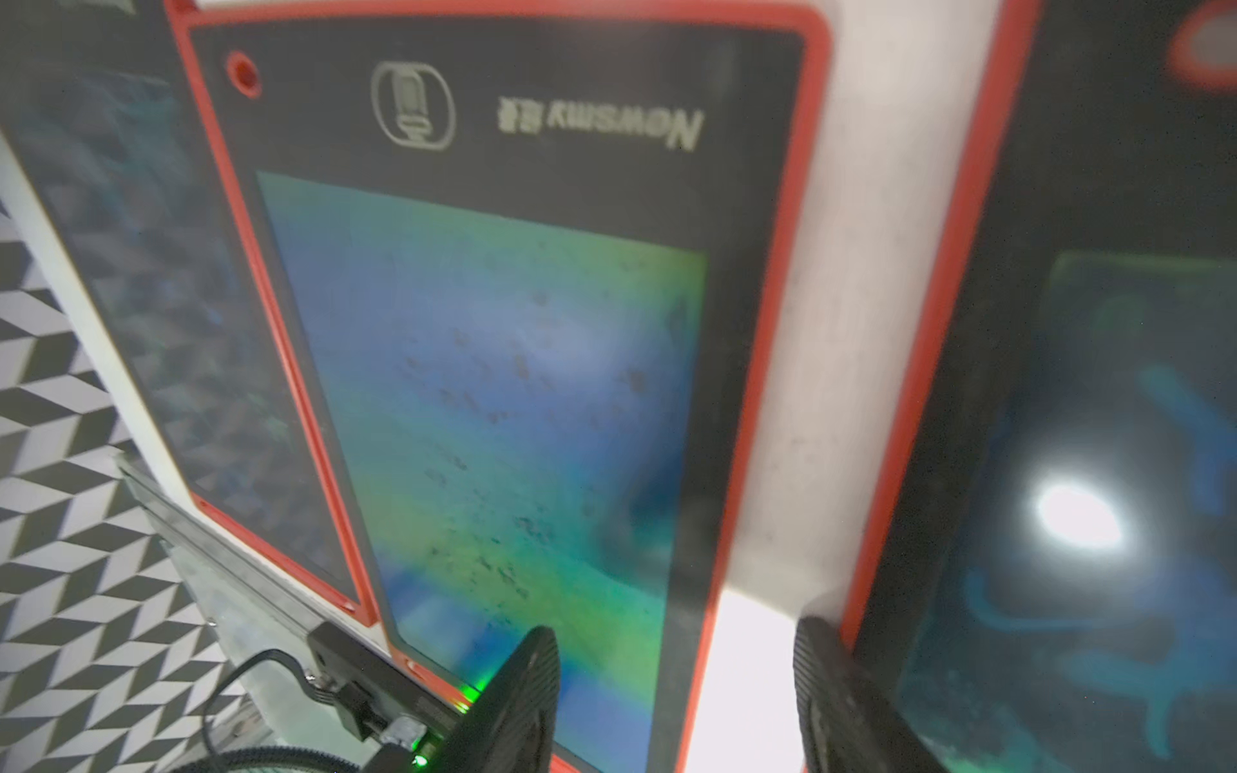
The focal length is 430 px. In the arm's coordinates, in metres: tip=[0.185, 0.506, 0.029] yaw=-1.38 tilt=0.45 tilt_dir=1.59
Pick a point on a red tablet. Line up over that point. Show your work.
Red tablet: at (481, 400)
Going straight down, the gripper lands at: (658, 596)
Offset right in the image ≈ -0.045 m
Offset up in the image ≈ 0.042 m
Image right, in the arm's axes = (cos(yaw), sin(yaw)) = (cos(-1.38), sin(-1.38)) = (0.190, -0.982)
Image up, in the arm's axes = (-sin(yaw), cos(yaw)) = (0.982, 0.190)
Move = offset right × image right + offset up × image up = -0.045 × (0.190, -0.982) + 0.042 × (0.982, 0.190) = (0.033, 0.052) m
Target = tip + move = (0.185, 0.506) + (0.033, 0.052) = (0.218, 0.558) m
Length of the move = √(0.033² + 0.052²) = 0.062 m
Already lined up (within 0.02 m)? 0.062 ≥ 0.02, so no
